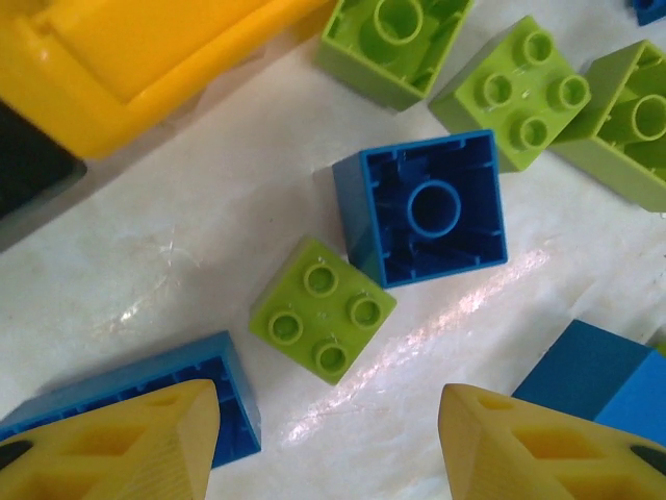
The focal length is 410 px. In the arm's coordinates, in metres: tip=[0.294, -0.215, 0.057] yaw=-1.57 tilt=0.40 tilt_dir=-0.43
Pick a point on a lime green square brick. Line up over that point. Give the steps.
Lime green square brick: at (322, 324)
Spot straight below the gripper: (316, 369)
Offset right in the image ~ 0.002 m
Offset up in the image ~ 0.012 m
Image right, in the arm's axes = (cos(yaw), sin(yaw)) = (cos(-1.57), sin(-1.57)) = (0.001, -1.000)
Image up, in the arm's axes = (-sin(yaw), cos(yaw)) = (1.000, 0.001)
Move = offset right * image right + offset up * image up = 0.002 * (0.001, -1.000) + 0.012 * (1.000, 0.001) = (0.012, -0.002) m
Target = tip + move = (0.294, -0.215) + (0.012, -0.002) = (0.306, -0.217) m
Length of the move = sqrt(0.012**2 + (-0.002)**2) = 0.012 m
Lined up already (within 0.02 m)? 0.012 < 0.02, so yes
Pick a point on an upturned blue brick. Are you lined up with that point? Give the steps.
Upturned blue brick: at (427, 207)
Spot straight below the gripper: (316, 369)
Offset right in the image ~ 0.027 m
Offset up in the image ~ 0.044 m
Image right, in the arm's axes = (cos(yaw), sin(yaw)) = (cos(-1.57), sin(-1.57)) = (0.001, -1.000)
Image up, in the arm's axes = (-sin(yaw), cos(yaw)) = (1.000, 0.001)
Move = offset right * image right + offset up * image up = 0.027 * (0.001, -1.000) + 0.044 * (1.000, 0.001) = (0.044, -0.027) m
Target = tip + move = (0.294, -0.215) + (0.044, -0.027) = (0.338, -0.242) m
Length of the move = sqrt(0.044**2 + (-0.027)**2) = 0.052 m
Lined up (within 0.02 m)? 0.052 >= 0.02, so no
